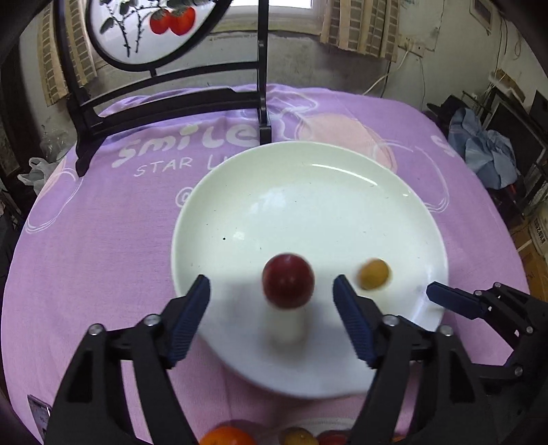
the point at x=364, y=134 or the point at x=178, y=207 in front: the point at x=178, y=207
the point at x=271, y=310 or the point at x=322, y=140 in front: the point at x=271, y=310
the point at x=127, y=238 or the point at x=192, y=354 in front: the point at x=192, y=354
sensor-to-point at x=138, y=163 distance: 10 in
